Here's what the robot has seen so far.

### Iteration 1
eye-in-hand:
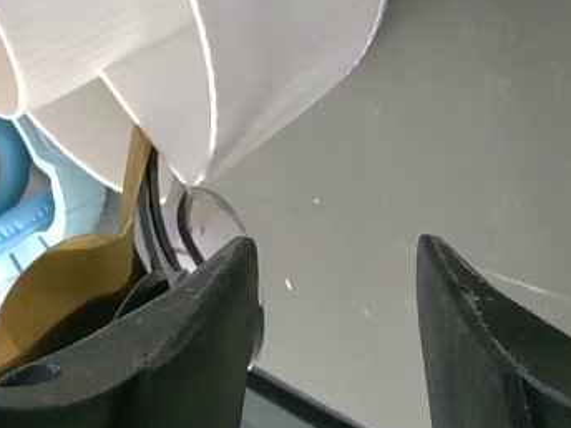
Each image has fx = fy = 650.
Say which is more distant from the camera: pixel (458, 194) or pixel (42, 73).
Pixel (458, 194).
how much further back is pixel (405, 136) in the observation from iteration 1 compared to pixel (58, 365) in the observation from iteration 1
About 17.5 cm.
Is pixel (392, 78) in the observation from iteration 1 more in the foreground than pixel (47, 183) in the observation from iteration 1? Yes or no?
Yes.

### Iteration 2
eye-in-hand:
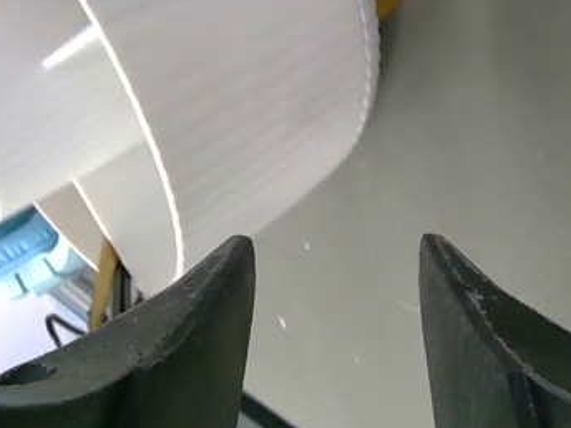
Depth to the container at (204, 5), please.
About 14.0 cm.
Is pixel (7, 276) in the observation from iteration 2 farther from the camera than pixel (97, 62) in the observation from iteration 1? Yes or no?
Yes.
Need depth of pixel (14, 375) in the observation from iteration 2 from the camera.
About 7.7 cm.
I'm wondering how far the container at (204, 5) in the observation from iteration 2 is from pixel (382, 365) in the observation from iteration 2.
About 23.6 cm.
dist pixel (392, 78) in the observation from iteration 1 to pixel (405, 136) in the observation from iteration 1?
About 2.6 cm.
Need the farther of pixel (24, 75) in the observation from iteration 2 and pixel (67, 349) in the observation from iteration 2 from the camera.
Pixel (24, 75) in the observation from iteration 2.
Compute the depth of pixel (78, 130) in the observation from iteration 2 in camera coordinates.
About 17.5 cm.
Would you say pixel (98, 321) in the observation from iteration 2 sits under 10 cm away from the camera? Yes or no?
No.
